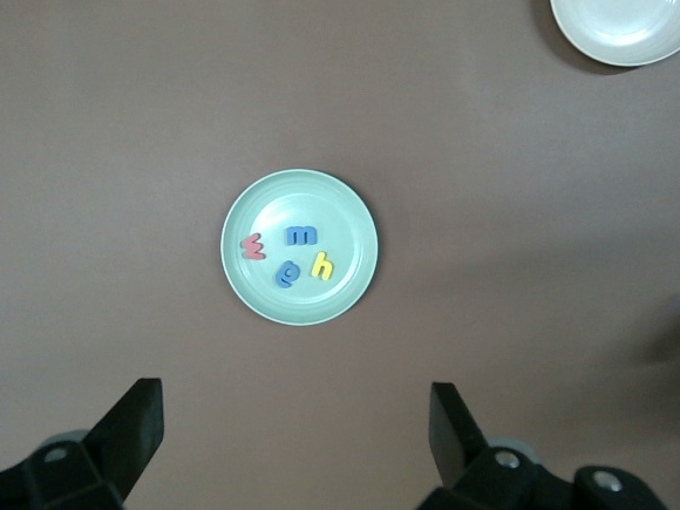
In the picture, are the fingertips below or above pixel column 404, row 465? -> above
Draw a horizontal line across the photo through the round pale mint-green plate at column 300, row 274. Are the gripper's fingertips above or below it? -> below
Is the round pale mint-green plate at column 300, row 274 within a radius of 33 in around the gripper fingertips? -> yes
